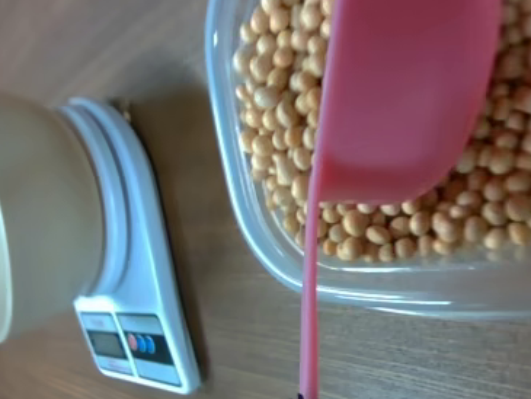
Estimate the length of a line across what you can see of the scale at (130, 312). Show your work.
Actual size ~ 21.4 cm
Edges: (82, 100), (147, 385)
Apparent size = sqrt((147 - 82)**2 + (385 - 100)**2) = 292 px
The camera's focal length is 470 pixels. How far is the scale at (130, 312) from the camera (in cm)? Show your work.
Depth = focal length * actual size / apparent size = 470 * 21.4 / 292 = 34.4 cm
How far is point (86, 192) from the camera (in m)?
0.29
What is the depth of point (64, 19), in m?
0.38
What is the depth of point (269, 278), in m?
0.27
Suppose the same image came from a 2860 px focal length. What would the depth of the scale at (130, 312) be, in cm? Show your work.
Depth = focal length * actual size / apparent size = 2860 * 21.4 / 292 = 209.6 cm
